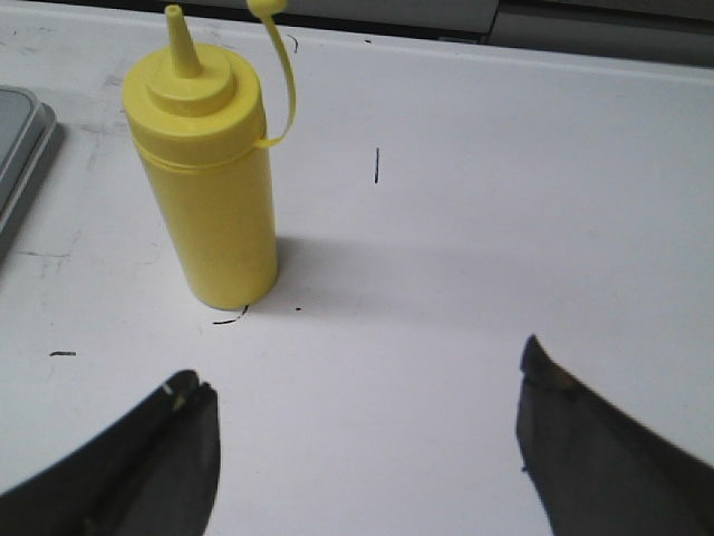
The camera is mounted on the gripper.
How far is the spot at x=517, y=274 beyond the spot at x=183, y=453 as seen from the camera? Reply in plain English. In this image, the spot at x=517, y=274 is behind the spot at x=183, y=453 by roughly 30.6 cm.
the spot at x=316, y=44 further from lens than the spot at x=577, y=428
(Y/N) Y.
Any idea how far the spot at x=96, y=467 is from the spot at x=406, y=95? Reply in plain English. The distance separating the spot at x=96, y=467 and the spot at x=406, y=95 is roughly 46.0 cm.
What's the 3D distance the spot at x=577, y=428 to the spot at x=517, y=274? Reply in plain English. The estimated distance from the spot at x=517, y=274 to the spot at x=577, y=428 is 32.7 cm.
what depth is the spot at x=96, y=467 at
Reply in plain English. The spot at x=96, y=467 has a depth from the camera of 7.7 cm.
